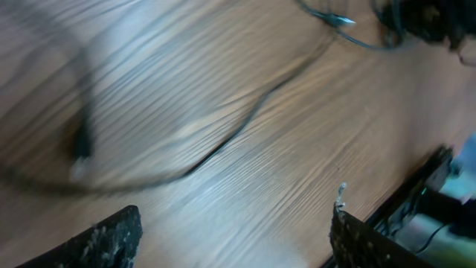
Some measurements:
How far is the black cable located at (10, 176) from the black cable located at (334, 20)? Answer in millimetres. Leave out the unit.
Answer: 379
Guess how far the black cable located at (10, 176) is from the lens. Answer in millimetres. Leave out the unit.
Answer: 196
